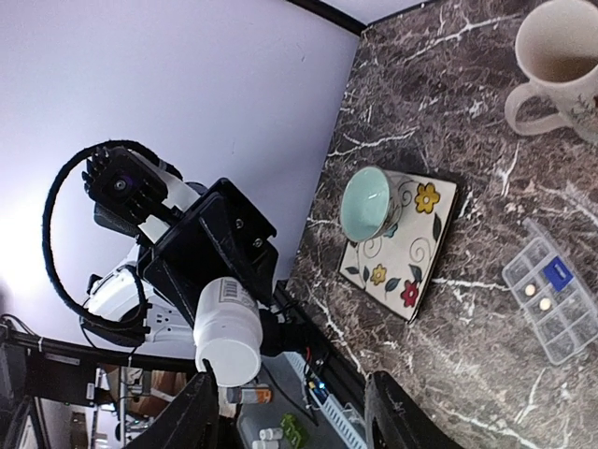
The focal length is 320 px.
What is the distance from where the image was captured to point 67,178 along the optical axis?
59.4 centimetres

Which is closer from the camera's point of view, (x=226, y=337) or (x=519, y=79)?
(x=226, y=337)

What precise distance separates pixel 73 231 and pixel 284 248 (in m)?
0.533

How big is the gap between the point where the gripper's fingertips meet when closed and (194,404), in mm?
33

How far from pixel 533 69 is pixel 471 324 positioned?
295 millimetres

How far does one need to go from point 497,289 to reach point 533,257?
61mm

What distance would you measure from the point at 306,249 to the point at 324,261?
0.091 m

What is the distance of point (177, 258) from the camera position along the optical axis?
21.6cm

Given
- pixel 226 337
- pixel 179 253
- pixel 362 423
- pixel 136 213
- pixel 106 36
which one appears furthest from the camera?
pixel 106 36

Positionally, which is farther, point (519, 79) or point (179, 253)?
point (519, 79)

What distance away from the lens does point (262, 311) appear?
61.6 cm

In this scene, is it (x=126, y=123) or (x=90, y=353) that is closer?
(x=126, y=123)

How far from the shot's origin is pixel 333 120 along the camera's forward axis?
798 millimetres

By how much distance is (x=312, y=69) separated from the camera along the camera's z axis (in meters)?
0.746

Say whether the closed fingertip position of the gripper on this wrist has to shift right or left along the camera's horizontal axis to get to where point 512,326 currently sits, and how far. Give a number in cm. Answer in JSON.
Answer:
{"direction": "right", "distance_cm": 25.2}

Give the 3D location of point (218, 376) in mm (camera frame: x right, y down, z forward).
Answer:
(-31, 65, 126)

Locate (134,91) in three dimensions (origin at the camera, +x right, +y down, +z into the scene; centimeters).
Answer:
(-34.4, -29.5, 60.7)

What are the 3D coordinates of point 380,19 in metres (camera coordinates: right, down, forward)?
(0.223, -0.507, 0.656)

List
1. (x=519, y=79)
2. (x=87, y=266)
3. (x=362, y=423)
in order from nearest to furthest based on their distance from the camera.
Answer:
(x=519, y=79) < (x=362, y=423) < (x=87, y=266)

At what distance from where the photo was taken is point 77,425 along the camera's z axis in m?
3.300

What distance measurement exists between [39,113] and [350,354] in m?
0.819

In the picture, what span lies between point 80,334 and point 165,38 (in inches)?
29.73

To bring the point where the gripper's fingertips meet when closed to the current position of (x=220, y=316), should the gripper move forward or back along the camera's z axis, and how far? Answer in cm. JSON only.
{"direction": "forward", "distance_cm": 4.4}

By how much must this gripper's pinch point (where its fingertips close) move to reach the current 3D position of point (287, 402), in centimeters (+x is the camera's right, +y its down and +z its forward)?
(-0.7, 36.1, 57.8)

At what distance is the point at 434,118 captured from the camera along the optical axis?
464 mm

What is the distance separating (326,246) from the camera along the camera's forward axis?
0.681 m

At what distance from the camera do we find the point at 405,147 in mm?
517
